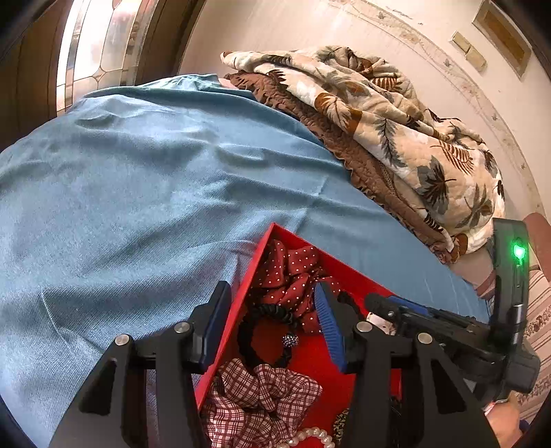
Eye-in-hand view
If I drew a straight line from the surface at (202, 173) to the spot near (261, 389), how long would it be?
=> 22.9 cm
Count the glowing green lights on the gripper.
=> One
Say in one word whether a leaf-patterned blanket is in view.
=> Yes
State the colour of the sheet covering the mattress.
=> Blue
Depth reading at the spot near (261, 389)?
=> 10.3 cm
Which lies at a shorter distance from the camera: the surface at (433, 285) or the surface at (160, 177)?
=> The surface at (160, 177)
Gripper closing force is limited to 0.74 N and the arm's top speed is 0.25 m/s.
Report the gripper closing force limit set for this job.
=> The gripper closing force limit is 0.74 N.
